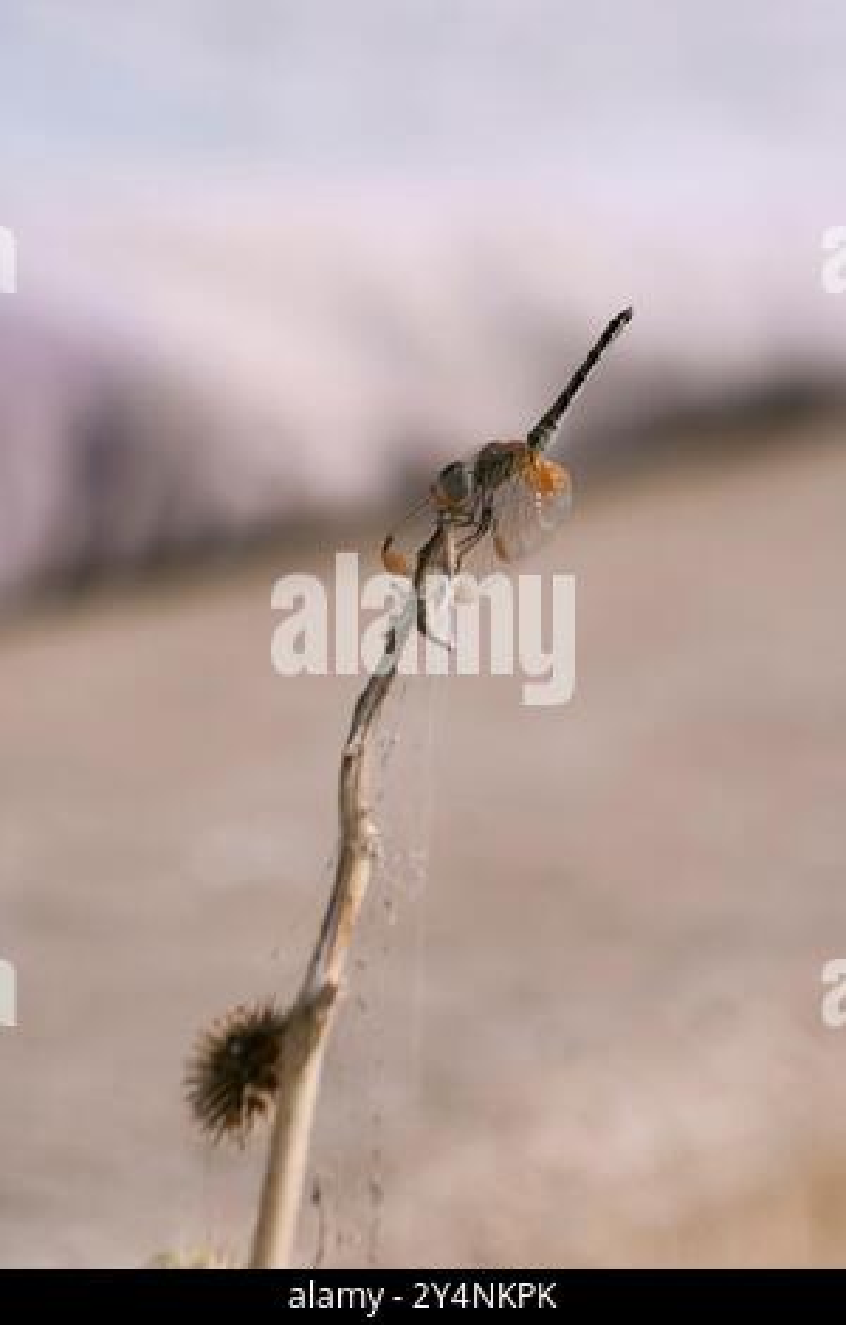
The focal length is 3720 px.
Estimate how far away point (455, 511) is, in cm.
42.0
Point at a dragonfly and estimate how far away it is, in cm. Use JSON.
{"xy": [500, 489], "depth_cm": 42.6}
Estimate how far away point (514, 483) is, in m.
0.426
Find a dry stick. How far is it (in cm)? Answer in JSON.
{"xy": [331, 951], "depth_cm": 40.7}
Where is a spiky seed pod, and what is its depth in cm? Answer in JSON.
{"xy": [238, 1072], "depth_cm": 44.7}
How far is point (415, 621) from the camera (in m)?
0.405
